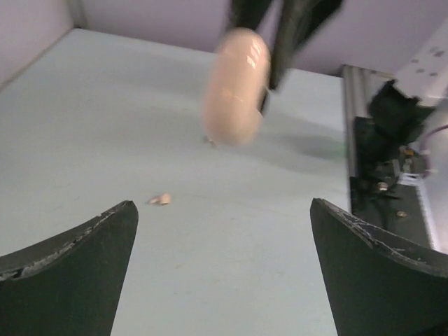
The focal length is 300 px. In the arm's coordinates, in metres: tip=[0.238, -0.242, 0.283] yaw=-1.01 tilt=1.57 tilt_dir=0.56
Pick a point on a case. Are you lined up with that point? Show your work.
Case: pixel (236, 87)
Spot straight below the gripper: (211, 331)
Error right in the picture ≈ 0.002 m
Error up in the picture ≈ 0.028 m
Picture right, in the arm's axes = (cos(yaw), sin(yaw)) = (cos(-1.01), sin(-1.01)) = (0.532, -0.847)
Picture up, in the arm's axes = (-sin(yaw), cos(yaw)) = (0.847, 0.532)
Move = error right × picture right + error up × picture up = 0.002 × (0.532, -0.847) + 0.028 × (0.847, 0.532) = (0.025, 0.013) m
Goal = tip + move = (0.238, -0.242) + (0.025, 0.013) = (0.263, -0.229) m
Distance to move = √(0.025² + 0.013²) = 0.028 m
Lined up (within 0.02 m)? 0.028 ≥ 0.02, so no
